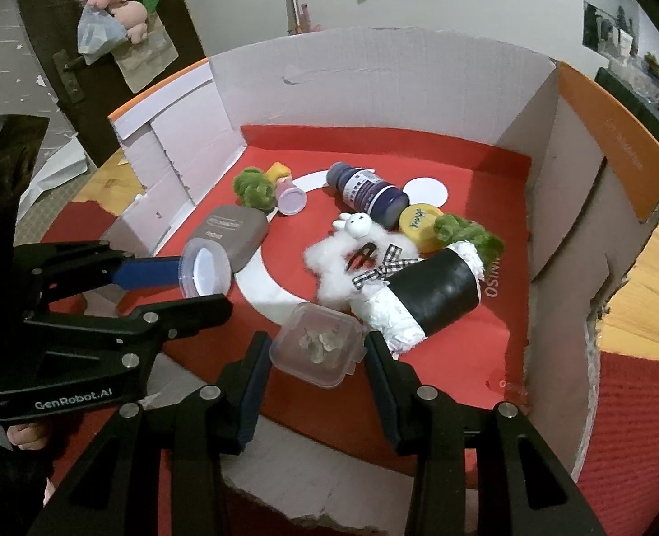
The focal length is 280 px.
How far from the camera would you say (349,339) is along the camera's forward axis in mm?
113

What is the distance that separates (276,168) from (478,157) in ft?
0.495

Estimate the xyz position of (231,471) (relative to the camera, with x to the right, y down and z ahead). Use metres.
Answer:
(-0.030, 0.065, 0.067)

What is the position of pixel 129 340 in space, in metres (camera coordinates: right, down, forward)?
(-0.078, 0.029, 0.086)

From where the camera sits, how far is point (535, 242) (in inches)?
5.57

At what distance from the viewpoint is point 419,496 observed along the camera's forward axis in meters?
0.043

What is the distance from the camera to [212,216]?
175 millimetres

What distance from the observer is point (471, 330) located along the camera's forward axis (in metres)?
0.123

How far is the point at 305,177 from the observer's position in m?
0.215

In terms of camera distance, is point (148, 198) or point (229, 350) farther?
point (148, 198)

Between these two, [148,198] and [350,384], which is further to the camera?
[148,198]

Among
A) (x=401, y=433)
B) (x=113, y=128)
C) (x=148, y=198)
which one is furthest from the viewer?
(x=148, y=198)

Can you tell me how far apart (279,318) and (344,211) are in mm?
86

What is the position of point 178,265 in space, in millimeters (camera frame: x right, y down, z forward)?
(-94, -2, 156)

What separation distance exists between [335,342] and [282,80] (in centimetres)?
20.2

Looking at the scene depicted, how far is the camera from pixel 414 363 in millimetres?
119

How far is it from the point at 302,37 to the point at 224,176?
5.73 inches

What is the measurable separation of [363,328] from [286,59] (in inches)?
7.90

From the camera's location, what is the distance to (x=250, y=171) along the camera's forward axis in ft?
0.604

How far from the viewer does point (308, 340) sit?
0.383 feet

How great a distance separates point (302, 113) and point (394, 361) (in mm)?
204

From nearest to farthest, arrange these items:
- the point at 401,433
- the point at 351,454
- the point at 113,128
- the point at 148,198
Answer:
the point at 401,433 → the point at 351,454 → the point at 113,128 → the point at 148,198

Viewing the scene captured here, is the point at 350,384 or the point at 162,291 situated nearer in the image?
the point at 350,384
